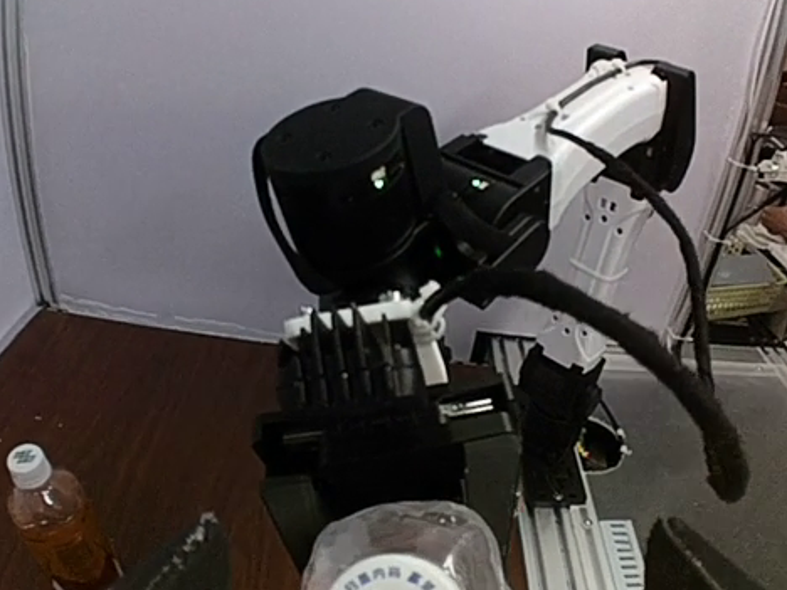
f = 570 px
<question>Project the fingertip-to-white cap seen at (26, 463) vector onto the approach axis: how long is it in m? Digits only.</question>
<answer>0.155</answer>
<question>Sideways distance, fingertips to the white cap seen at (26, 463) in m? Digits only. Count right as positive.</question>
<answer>-0.283</answer>
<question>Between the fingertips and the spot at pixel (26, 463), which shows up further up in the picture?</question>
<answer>the spot at pixel (26, 463)</answer>
